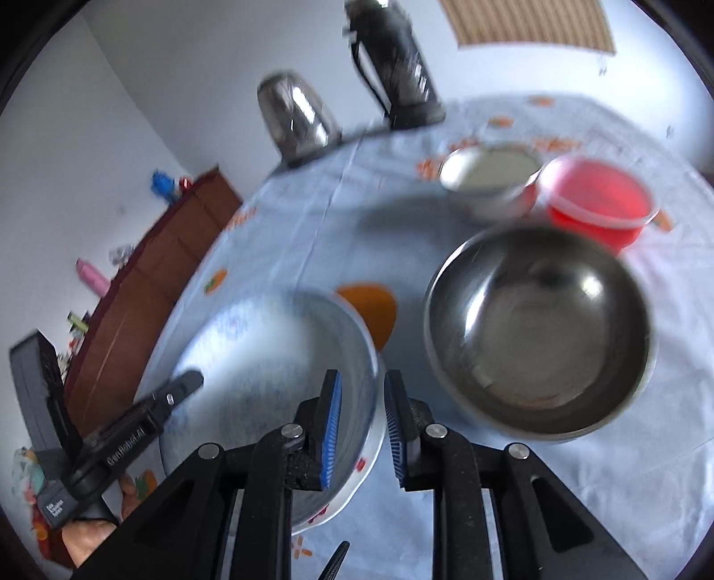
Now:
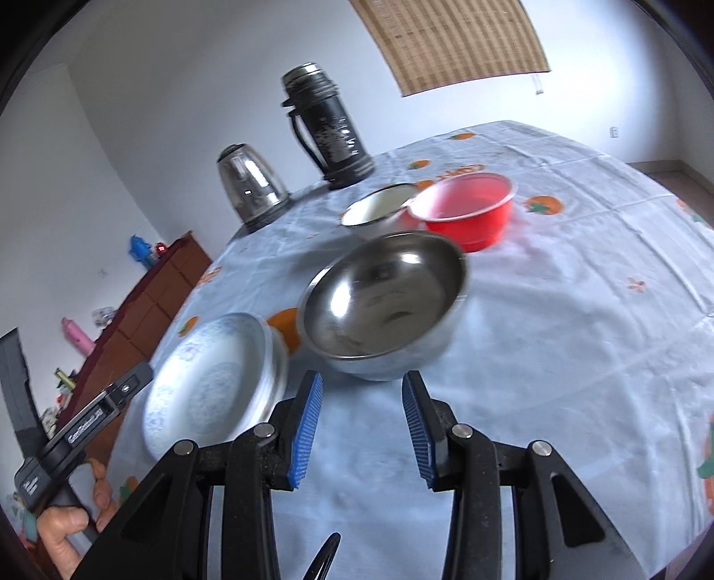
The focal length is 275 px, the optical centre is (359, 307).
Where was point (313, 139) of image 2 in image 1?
[377, 73]
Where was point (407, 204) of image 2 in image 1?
[532, 181]
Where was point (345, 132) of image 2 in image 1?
[416, 70]
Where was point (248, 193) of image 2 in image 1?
[291, 126]
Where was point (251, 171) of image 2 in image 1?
[298, 103]
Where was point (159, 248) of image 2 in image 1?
[183, 183]
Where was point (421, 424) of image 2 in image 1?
on the gripper
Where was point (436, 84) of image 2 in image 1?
[496, 39]
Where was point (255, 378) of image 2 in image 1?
hidden
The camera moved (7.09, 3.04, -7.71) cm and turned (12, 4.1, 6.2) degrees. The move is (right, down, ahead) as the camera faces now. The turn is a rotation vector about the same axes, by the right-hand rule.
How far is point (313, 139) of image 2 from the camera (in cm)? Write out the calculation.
Same point in image 1: (377, 73)
Lens distortion: too large to triangulate
Depth ~ 56.5 cm
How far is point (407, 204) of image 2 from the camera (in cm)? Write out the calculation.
Same point in image 1: (532, 181)
Lens distortion: too large to triangulate
Depth ~ 28.5 cm
